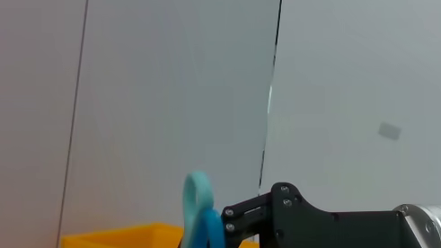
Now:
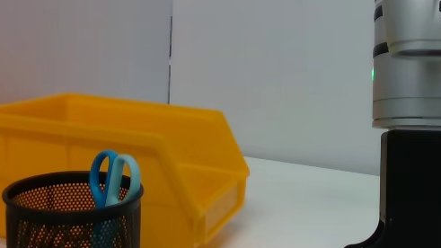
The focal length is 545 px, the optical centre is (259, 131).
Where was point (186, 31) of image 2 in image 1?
[277, 167]
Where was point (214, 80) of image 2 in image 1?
hidden
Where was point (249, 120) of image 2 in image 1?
out of view
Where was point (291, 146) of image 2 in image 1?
out of view
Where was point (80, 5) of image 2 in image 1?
[179, 139]
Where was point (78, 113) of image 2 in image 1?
[164, 245]
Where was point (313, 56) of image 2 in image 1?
[408, 199]
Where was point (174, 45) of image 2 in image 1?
[264, 179]
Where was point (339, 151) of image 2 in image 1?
out of view
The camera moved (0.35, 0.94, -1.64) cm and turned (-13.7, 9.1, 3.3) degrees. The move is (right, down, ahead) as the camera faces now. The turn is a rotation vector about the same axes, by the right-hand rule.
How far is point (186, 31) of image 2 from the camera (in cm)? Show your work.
Same point in image 1: (277, 167)
Lens distortion: small
With the camera's turn undone = (277, 167) rotated by (13.7, -9.1, -3.3) degrees = (188, 37)
Parallax in y = 37 − 31 = 6 px, too small to triangulate
Estimated depth ≈ 86.8 cm
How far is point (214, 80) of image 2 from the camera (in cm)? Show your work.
Same point in image 1: hidden, so can't triangulate
Estimated depth ≈ 87.1 cm
